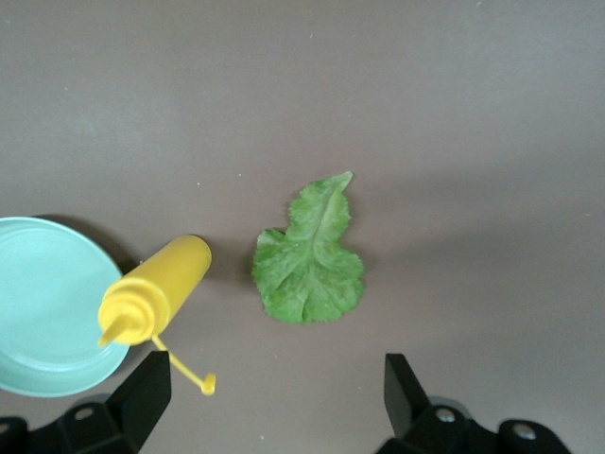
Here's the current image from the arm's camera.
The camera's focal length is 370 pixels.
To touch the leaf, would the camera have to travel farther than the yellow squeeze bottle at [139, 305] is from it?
Yes.
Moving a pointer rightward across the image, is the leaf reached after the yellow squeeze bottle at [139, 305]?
Yes.
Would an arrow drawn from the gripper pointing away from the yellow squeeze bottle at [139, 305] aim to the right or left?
Right.
